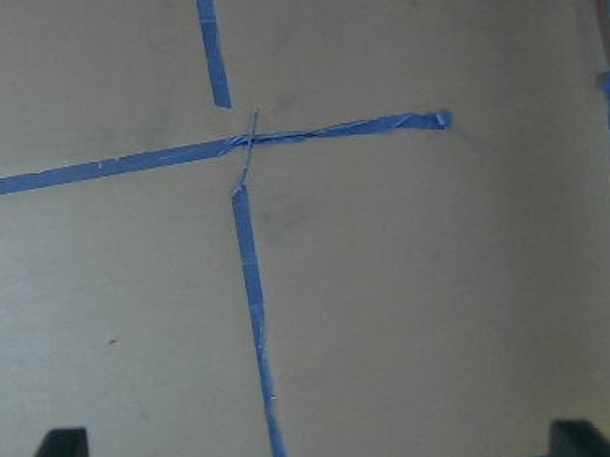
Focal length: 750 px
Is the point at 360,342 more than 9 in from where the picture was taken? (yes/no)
yes
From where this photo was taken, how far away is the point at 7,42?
roughly 17.2 in
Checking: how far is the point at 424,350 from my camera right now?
roughly 19.5 in
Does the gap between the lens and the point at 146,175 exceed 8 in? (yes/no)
yes
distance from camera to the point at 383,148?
roughly 18.5 in
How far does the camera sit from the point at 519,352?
roughly 19.8 in
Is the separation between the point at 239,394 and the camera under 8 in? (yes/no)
no
